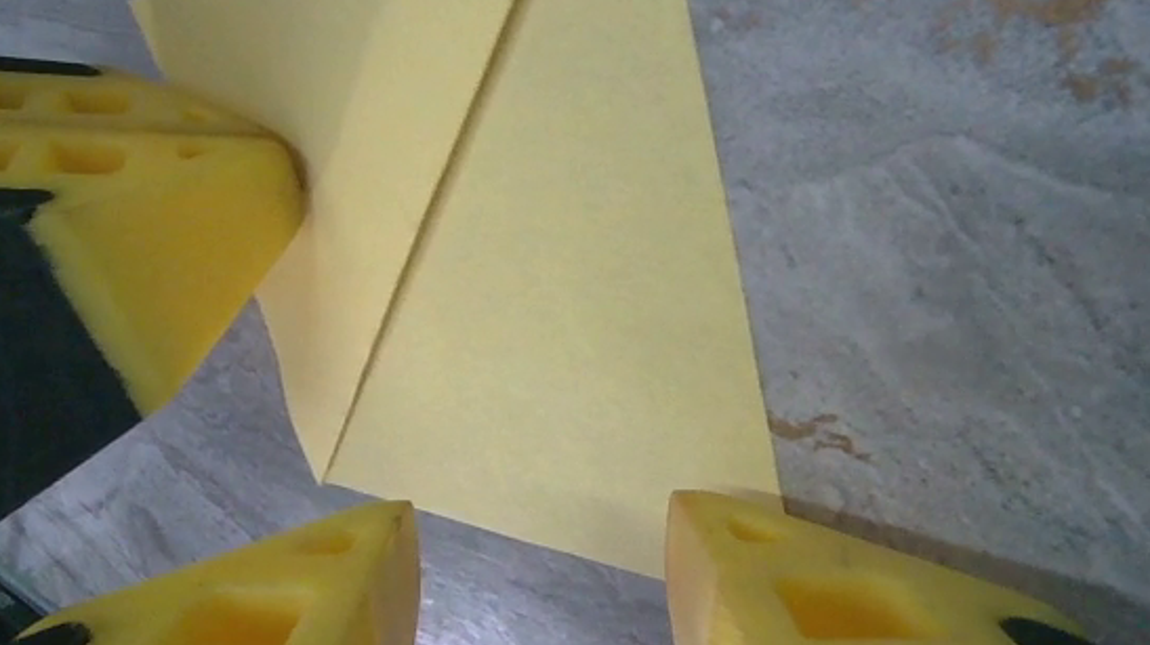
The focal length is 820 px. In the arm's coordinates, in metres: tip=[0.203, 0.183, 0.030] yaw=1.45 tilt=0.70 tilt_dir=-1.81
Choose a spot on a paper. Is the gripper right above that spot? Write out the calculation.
Paper: at (505, 314)
Spot straight below the gripper: (633, 457)
Gap right in the image ~ -0.021 m
Gap up in the image ~ 0.016 m
Image right, in the arm's axes = (cos(yaw), sin(yaw)) = (cos(1.45), sin(1.45)) = (0.121, 0.993)
Image up, in the arm's axes = (-sin(yaw), cos(yaw)) = (-0.993, 0.121)
Move = gap right * image right + gap up * image up = -0.021 * (0.121, 0.993) + 0.016 * (-0.993, 0.121) = (-0.018, -0.019) m
Target = tip + move = (0.203, 0.183) + (-0.018, -0.019) = (0.185, 0.164) m
Length of the move = sqrt((-0.018)**2 + (-0.019)**2) = 0.026 m
Lined up (within 0.02 m)? 0.026 >= 0.02, so no
